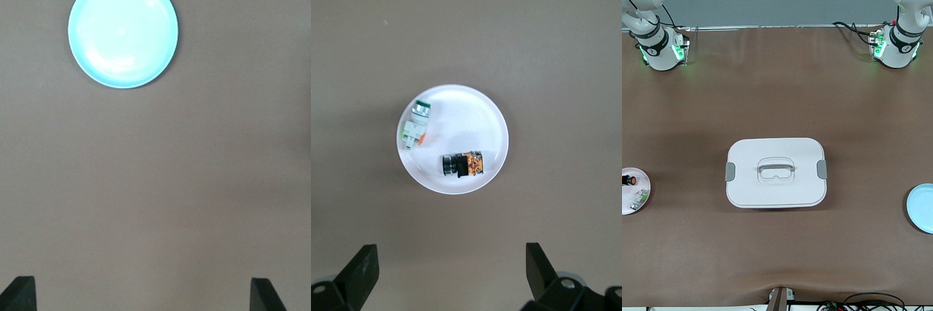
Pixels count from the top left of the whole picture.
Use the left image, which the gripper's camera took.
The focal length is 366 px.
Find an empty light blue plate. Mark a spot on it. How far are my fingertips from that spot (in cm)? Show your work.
Where the fingertips would meet: pixel (142, 298), depth ≈ 16.4 cm
Empty light blue plate: pixel (124, 30), depth ≈ 61.8 cm
Forward = object depth - fingertip depth = 61.8 - 16.4 = 45.4 cm
Right of the fingertips ≈ -6.0 cm
Down from the fingertips ≈ -28.4 cm
Straight-line distance = √(forward² + right² + down²) = √(45.4² + (-6.0)² + (-28.4)²) = 53.9 cm
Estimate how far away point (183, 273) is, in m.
0.706
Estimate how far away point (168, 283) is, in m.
0.711
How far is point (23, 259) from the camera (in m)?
0.714
